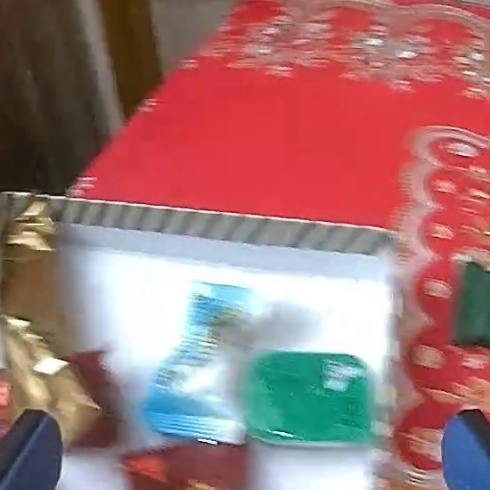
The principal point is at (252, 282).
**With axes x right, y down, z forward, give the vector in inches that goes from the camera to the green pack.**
(1.0, 2.0, 8.7)

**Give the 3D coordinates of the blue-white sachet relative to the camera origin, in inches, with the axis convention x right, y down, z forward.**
(-0.8, 1.5, 8.9)

